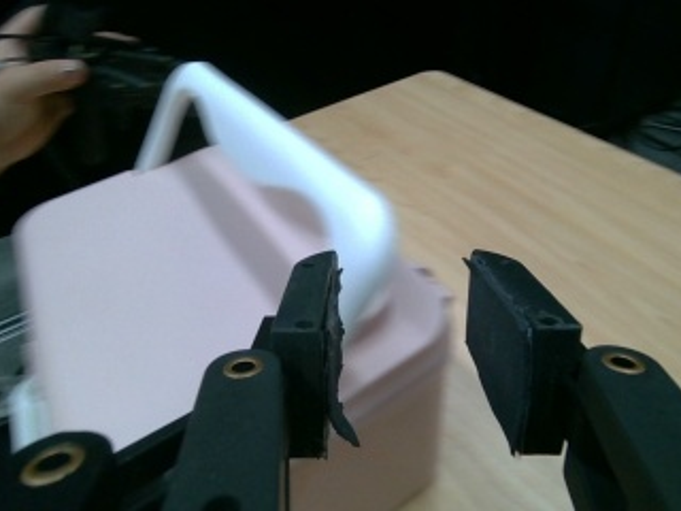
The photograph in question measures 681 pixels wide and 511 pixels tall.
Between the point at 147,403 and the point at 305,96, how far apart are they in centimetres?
107.5

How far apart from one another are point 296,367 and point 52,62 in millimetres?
419

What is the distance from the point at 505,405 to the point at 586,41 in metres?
1.746

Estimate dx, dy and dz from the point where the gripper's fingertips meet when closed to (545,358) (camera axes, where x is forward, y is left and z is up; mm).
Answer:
(-42, -17, -9)

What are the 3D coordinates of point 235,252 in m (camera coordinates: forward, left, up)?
(0.244, 0.054, 0.002)

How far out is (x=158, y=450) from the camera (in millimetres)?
63

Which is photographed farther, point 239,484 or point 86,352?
point 86,352

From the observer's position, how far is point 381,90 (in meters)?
0.695

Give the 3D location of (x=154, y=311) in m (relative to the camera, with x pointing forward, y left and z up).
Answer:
(0.220, 0.086, -0.026)

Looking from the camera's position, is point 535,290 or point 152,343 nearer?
point 535,290

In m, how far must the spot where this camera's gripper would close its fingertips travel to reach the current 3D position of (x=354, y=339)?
0.086

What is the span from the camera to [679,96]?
1.811 m

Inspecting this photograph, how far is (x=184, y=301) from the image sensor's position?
0.733ft

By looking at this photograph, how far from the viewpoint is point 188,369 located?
0.195 m

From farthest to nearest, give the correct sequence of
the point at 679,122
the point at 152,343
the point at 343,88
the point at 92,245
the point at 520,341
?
1. the point at 679,122
2. the point at 343,88
3. the point at 92,245
4. the point at 152,343
5. the point at 520,341

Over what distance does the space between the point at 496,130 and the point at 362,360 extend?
46.5cm

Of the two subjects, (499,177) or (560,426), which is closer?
(560,426)

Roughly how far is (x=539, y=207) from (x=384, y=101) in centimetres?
30.9

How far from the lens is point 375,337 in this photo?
19.6 centimetres

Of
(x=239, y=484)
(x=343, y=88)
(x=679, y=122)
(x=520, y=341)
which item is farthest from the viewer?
(x=679, y=122)

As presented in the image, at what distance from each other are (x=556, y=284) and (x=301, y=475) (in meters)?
0.280

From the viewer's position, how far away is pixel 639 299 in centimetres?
35.0

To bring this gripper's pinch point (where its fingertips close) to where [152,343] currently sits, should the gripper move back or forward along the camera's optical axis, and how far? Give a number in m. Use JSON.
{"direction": "forward", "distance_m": 0.094}

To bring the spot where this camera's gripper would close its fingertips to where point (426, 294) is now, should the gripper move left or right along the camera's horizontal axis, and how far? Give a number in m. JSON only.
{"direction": "right", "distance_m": 0.025}

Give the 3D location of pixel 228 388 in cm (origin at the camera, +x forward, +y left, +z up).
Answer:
(6.4, 1.5, -1.8)

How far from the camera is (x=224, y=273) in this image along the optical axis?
0.234 metres

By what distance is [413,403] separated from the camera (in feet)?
0.679
